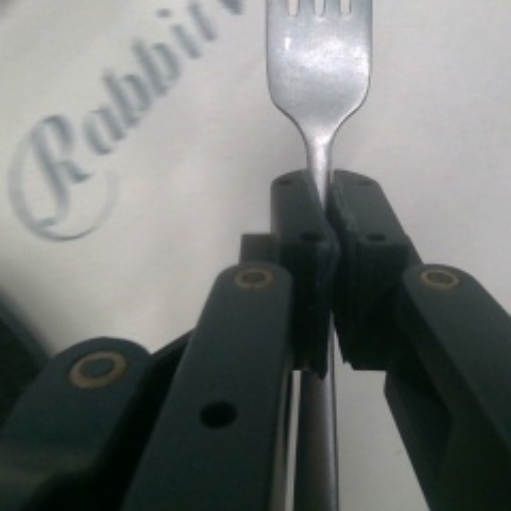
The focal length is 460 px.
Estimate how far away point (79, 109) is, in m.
0.138
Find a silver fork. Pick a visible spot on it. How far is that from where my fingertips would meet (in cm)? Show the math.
Where the fingertips would meet: at (310, 235), depth: about 10.8 cm
Silver fork: at (318, 41), depth: about 10.3 cm
Ahead = object depth - fingertip depth = 10.3 - 10.8 = -0.5 cm
Right of the fingertips: about 0.2 cm
Down from the fingertips: about -4.3 cm
Straight-line distance = sqrt(ahead^2 + right^2 + down^2) = sqrt((-0.5)^2 + 0.2^2 + (-4.3)^2) = 4.3 cm
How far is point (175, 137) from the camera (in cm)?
14.3
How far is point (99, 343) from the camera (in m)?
0.068
